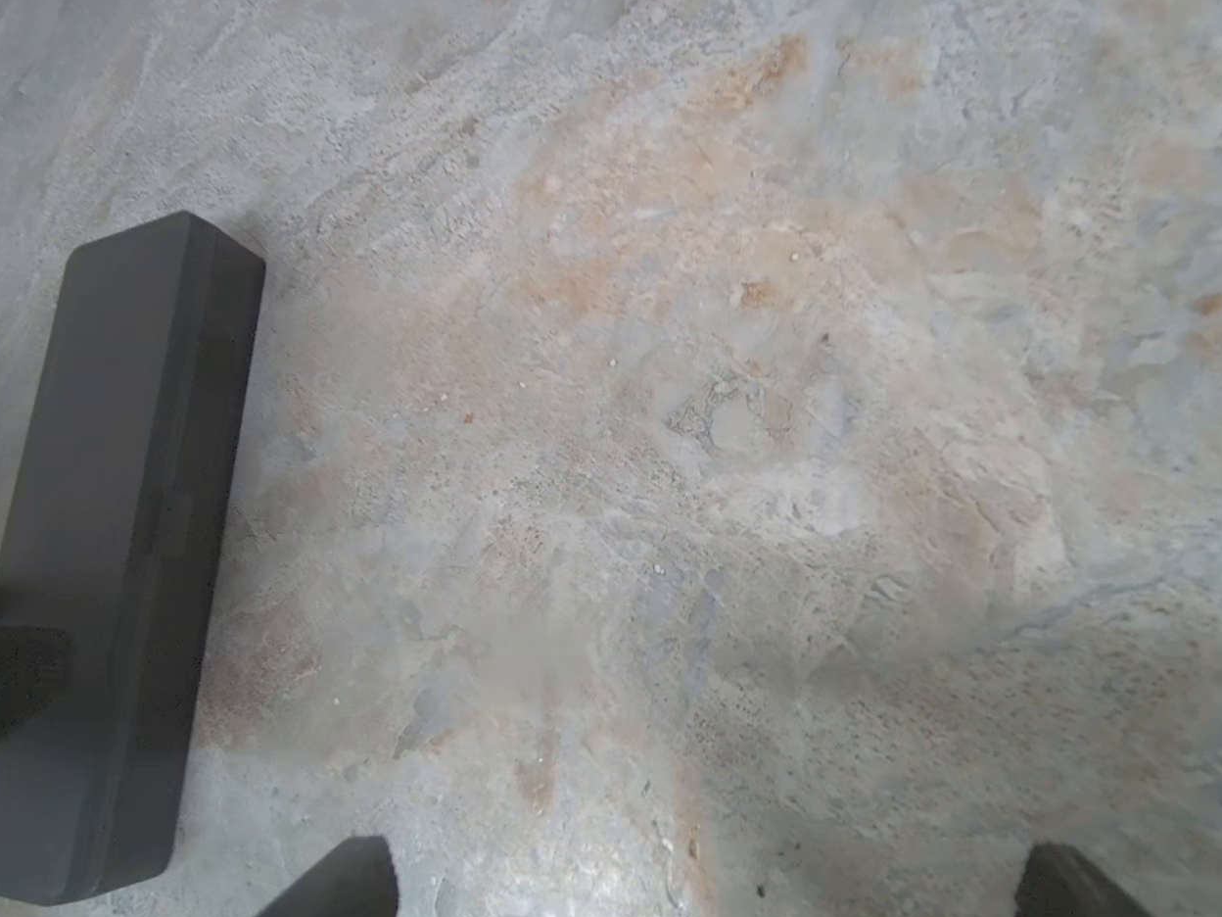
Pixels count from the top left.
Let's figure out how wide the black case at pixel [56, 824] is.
0.07 m
